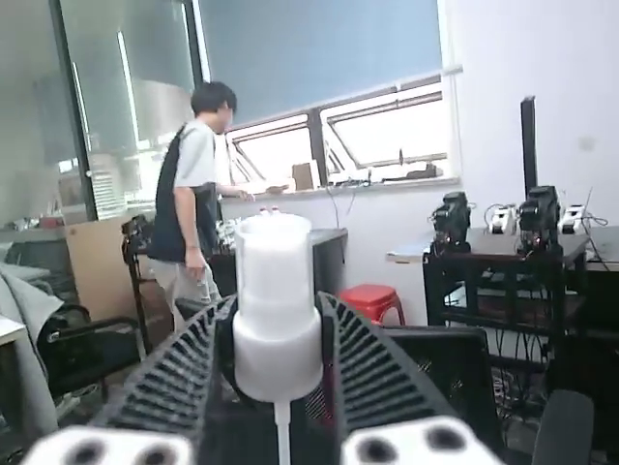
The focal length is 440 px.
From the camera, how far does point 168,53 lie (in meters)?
3.153

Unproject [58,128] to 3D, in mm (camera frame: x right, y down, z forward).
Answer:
(-1540, -635, 2772)

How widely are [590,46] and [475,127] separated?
53.9 centimetres

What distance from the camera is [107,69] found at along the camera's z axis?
292.9 cm

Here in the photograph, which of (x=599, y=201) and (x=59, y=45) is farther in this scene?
(x=59, y=45)

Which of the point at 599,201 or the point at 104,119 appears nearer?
the point at 599,201

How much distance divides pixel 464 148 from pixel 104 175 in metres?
2.229

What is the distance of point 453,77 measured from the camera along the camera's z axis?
2.132 meters

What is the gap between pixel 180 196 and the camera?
1.665 meters

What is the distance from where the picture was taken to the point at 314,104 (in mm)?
2670

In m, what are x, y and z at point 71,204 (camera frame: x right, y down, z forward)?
(-1.465, -0.155, 2.781)

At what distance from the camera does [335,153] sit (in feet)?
8.710

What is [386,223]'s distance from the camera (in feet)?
8.150

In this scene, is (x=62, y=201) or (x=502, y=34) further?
(x=62, y=201)

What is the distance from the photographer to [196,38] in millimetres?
3111

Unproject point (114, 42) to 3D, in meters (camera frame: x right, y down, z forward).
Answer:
(-1.264, -1.253, 2.952)

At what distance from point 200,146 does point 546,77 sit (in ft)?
4.861

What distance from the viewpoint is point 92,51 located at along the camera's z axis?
287.5 centimetres

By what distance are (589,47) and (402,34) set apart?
854mm

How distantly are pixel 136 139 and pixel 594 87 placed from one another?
262.6 centimetres

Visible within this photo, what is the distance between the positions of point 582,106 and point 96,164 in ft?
8.924
